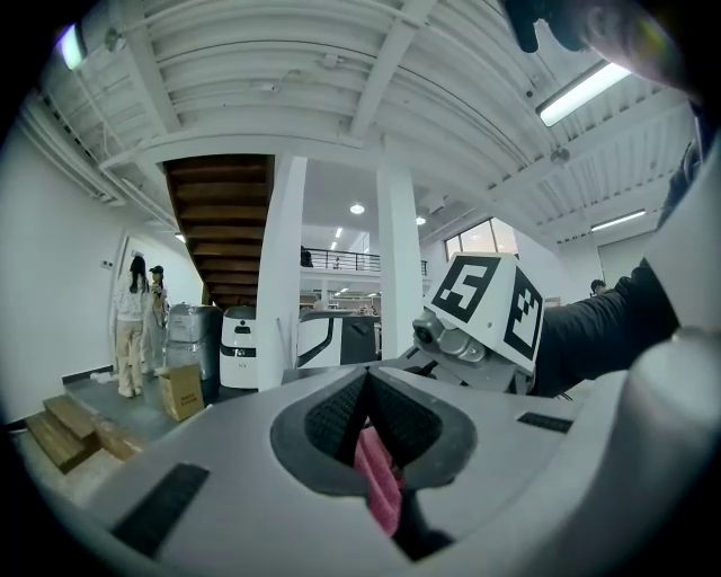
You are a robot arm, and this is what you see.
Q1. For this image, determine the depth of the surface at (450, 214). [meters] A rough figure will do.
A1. approximately 6.5 metres

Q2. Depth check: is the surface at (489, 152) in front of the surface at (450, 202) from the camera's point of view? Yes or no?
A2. yes

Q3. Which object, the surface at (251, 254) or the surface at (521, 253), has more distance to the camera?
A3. the surface at (521, 253)

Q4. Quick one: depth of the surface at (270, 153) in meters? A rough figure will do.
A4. approximately 1.2 metres

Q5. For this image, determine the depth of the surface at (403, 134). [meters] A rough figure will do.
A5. approximately 1.3 metres

